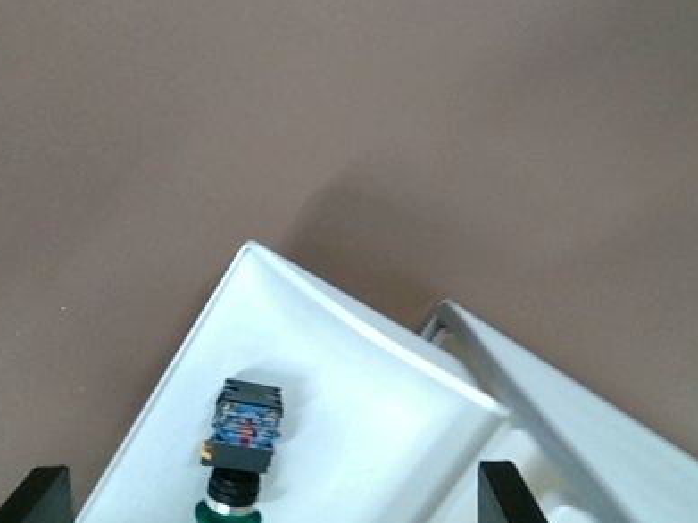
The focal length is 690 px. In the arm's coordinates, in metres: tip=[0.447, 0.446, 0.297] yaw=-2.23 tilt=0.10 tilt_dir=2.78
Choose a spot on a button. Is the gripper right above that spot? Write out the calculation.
Button: at (243, 443)
Spot straight below the gripper: (283, 263)
Gap right in the picture ≈ -0.023 m
Gap up in the picture ≈ -0.098 m
Picture right, in the arm's axes = (cos(yaw), sin(yaw)) = (cos(-2.23), sin(-2.23)) = (-0.612, -0.790)
Picture up, in the arm's axes = (-sin(yaw), cos(yaw)) = (0.790, -0.612)
Move = gap right * picture right + gap up * picture up = -0.023 * (-0.612, -0.790) + (-0.098) * (0.790, -0.612) = (-0.063, 0.078) m
Goal = tip + move = (0.447, 0.446) + (-0.063, 0.078) = (0.384, 0.524) m
Distance to move = sqrt((-0.063)^2 + 0.078^2) = 0.100 m
Lined up (within 0.02 m)? 0.100 >= 0.02, so no
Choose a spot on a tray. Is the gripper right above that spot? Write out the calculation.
Tray: at (352, 382)
Spot straight below the gripper: (283, 263)
Gap right in the picture ≈ 0.036 m
Gap up in the picture ≈ -0.078 m
Picture right, in the arm's axes = (cos(yaw), sin(yaw)) = (cos(-2.23), sin(-2.23)) = (-0.612, -0.790)
Picture up, in the arm's axes = (-sin(yaw), cos(yaw)) = (0.790, -0.612)
Move = gap right * picture right + gap up * picture up = 0.036 * (-0.612, -0.790) + (-0.078) * (0.790, -0.612) = (-0.084, 0.019) m
Goal = tip + move = (0.447, 0.446) + (-0.084, 0.019) = (0.363, 0.465) m
Distance to move = sqrt((-0.084)^2 + 0.019^2) = 0.086 m
Lined up (within 0.02 m)? 0.086 >= 0.02, so no
